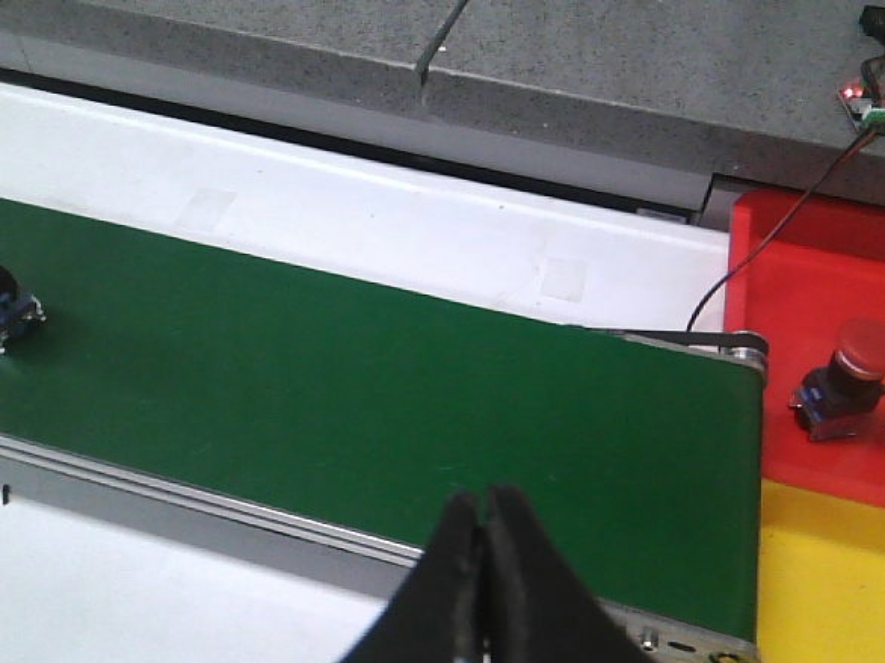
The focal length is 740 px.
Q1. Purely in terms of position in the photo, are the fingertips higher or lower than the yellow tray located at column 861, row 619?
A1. The fingertips are higher in the photo.

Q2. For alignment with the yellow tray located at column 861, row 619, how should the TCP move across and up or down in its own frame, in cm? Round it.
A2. Move 19 centimetres to the right and 19 centimetres down.

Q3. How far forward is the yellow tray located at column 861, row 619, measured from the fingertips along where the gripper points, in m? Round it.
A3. Around 0.21 metres to go.

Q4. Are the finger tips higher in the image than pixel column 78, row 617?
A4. Yes.

